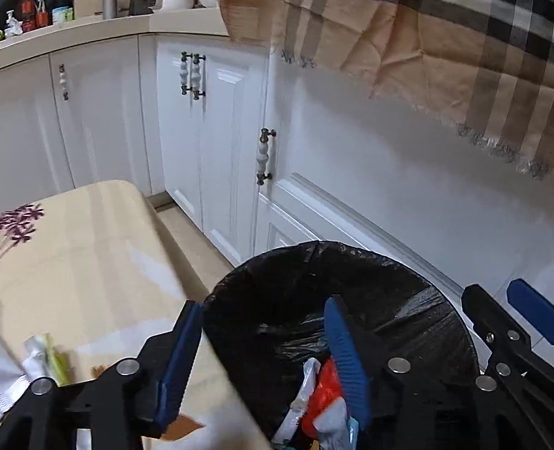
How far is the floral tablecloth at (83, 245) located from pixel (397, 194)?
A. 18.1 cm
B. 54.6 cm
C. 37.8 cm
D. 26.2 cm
C. 37.8 cm
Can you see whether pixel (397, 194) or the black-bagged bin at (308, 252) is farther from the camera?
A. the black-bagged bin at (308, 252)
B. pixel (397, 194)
B. pixel (397, 194)
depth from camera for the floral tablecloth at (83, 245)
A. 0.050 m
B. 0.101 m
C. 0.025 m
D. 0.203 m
D. 0.203 m
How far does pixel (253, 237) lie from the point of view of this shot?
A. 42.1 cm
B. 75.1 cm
B. 75.1 cm
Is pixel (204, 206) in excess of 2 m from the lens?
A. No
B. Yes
A. No
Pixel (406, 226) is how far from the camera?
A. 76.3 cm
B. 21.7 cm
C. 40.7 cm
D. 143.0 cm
C. 40.7 cm
